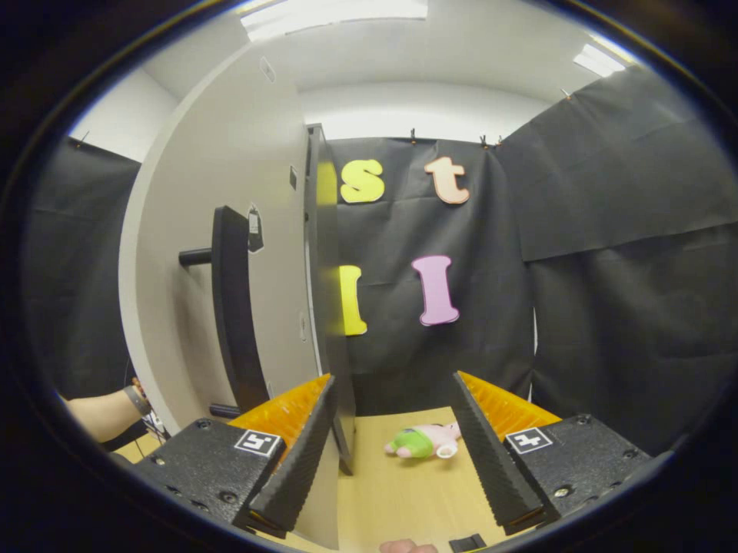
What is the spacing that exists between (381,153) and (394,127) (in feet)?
0.744

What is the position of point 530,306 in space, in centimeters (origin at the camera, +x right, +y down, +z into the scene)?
(70.7, 14.6, 91.0)

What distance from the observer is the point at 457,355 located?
0.928 meters

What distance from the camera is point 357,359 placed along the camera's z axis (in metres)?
0.944

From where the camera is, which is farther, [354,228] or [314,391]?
[354,228]

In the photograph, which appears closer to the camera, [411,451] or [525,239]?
[411,451]

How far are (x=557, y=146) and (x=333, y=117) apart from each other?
3.767 feet

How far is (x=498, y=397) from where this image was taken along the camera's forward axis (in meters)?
0.100

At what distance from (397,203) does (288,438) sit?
1060 mm

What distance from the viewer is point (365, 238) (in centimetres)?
101.6

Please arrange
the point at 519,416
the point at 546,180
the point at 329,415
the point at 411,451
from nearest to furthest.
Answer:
1. the point at 519,416
2. the point at 329,415
3. the point at 411,451
4. the point at 546,180

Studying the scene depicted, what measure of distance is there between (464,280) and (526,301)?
12.34 inches

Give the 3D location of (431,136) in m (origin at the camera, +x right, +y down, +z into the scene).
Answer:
(0.312, -0.844, 1.072)

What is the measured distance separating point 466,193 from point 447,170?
161mm

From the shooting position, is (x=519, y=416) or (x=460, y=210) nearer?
(x=519, y=416)

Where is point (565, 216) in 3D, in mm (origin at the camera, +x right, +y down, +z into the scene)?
(733, -265, 685)

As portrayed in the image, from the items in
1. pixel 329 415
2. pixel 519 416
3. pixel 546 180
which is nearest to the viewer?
pixel 519 416

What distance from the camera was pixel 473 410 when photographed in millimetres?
93

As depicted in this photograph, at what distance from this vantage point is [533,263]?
89.8 cm

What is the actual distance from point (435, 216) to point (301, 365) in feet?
2.862

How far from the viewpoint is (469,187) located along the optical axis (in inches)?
39.64

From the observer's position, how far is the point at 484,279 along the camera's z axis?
0.950m

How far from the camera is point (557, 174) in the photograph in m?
0.678
